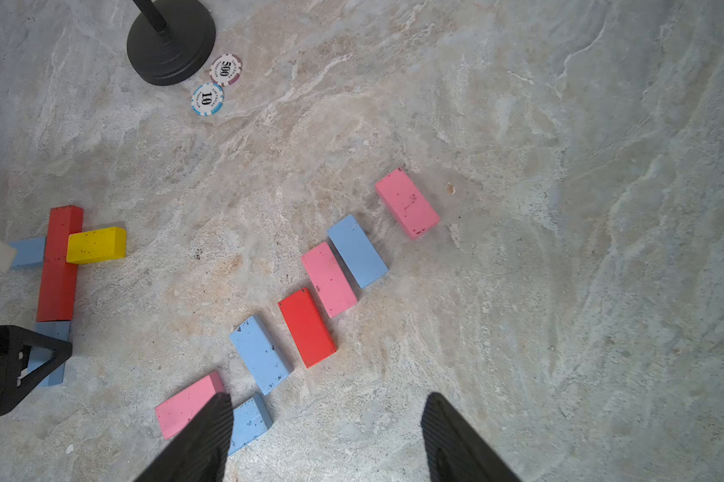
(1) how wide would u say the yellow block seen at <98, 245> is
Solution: 3.4 cm or so.
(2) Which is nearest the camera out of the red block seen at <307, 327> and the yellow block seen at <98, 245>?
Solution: Looks like the red block.
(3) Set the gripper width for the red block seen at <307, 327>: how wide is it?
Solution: Something like 3.0 cm.
